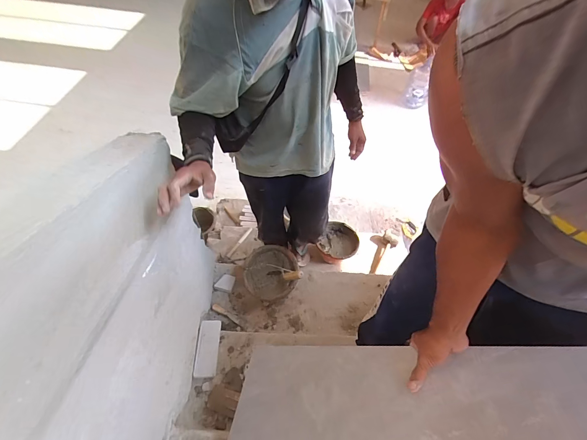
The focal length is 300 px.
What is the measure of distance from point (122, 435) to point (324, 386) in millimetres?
407

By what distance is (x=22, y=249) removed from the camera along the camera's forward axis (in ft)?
1.096

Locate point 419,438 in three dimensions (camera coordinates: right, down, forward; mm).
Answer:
(218, 381, 514)

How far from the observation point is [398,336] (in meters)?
0.725

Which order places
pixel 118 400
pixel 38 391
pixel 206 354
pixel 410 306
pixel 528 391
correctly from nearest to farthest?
pixel 38 391
pixel 528 391
pixel 118 400
pixel 410 306
pixel 206 354

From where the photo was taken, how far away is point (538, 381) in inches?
18.41

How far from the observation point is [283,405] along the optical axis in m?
0.706

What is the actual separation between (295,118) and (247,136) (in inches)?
6.02

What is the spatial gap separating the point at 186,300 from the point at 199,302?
158 millimetres

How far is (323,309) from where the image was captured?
1.397 m

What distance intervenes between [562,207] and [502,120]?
0.090m

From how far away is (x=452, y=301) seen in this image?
49.6cm

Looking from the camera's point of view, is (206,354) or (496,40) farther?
(206,354)

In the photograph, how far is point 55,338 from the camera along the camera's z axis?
0.369m

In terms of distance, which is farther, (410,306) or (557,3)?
(410,306)

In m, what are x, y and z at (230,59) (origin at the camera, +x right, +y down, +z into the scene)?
(-0.145, -0.369, 0.680)

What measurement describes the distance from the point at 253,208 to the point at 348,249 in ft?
2.048

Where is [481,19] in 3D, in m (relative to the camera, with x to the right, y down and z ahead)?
(0.109, -0.116, 0.171)

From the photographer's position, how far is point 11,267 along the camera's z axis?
12.50 inches

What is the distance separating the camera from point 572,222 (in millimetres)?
218

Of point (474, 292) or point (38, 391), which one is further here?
point (474, 292)

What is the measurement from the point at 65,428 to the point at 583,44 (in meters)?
0.622

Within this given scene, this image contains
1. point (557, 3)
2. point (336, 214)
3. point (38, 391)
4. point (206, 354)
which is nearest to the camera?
point (557, 3)
